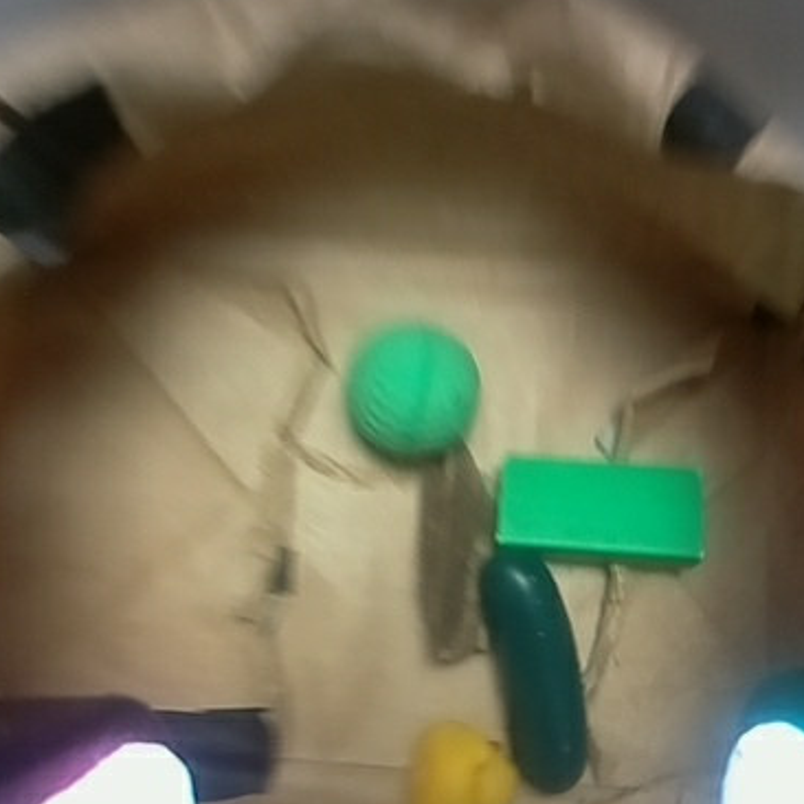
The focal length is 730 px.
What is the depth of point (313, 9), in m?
0.156
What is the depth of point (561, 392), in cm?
23.3
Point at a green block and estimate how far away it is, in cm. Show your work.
Pixel: (574, 510)
Edge pixels: (500, 504), (704, 520)
Span in the image = sqrt((704 - 500)^2 + (520 - 504)^2) = 205 px
Actual span ≈ 6.1 cm
Depth = focal length * actual span / span in the image = 730 * 6.1 / 205 = 21.7 cm
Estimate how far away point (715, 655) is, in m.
0.220
